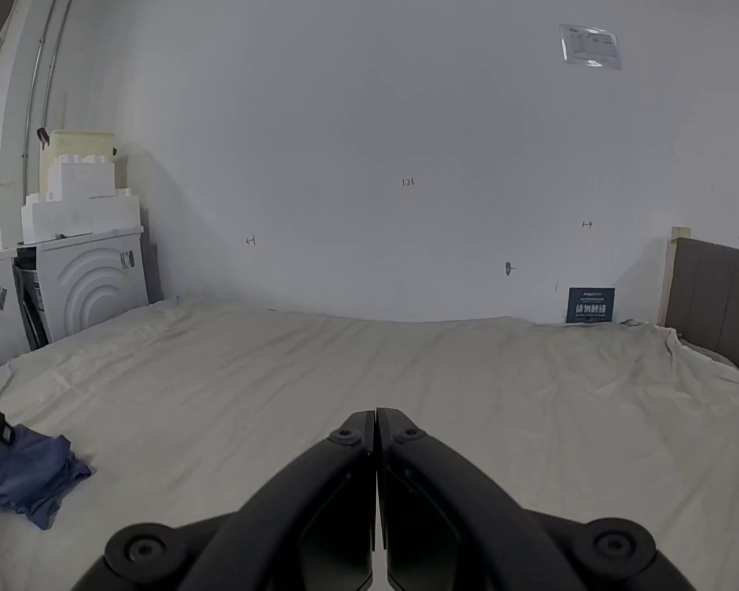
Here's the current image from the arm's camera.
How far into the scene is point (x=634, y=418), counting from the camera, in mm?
approx. 450 mm
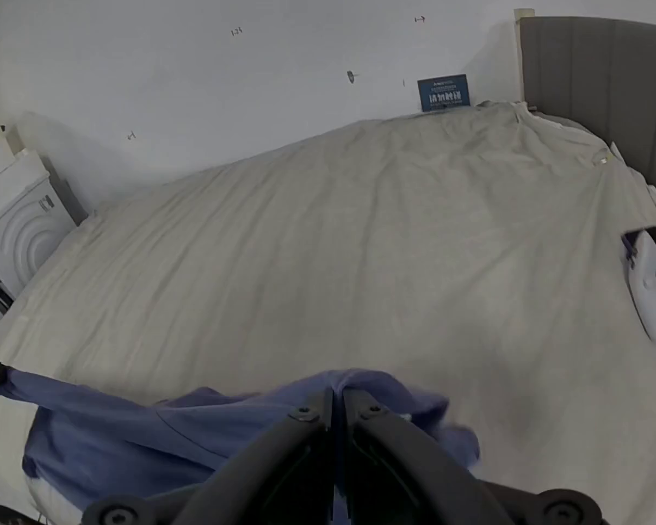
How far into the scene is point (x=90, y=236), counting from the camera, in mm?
approx. 980 mm
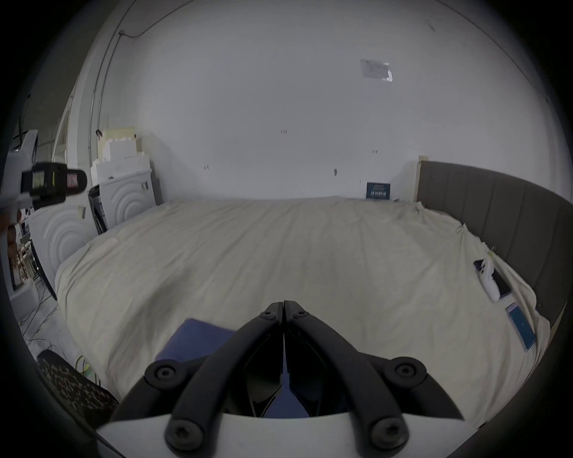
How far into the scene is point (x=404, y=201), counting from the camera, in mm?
approx. 925 mm
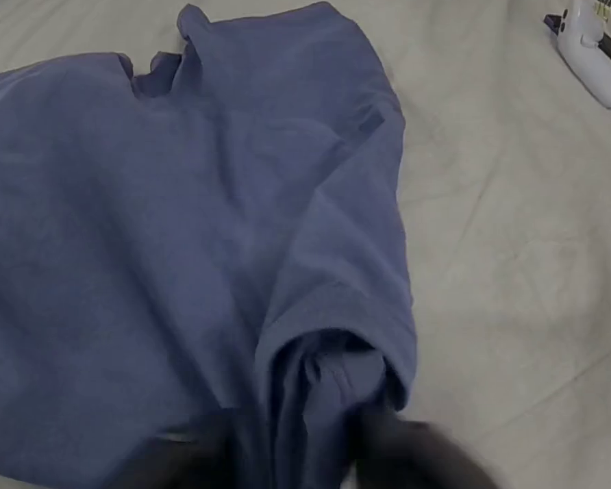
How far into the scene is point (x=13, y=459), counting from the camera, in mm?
approx. 154 mm
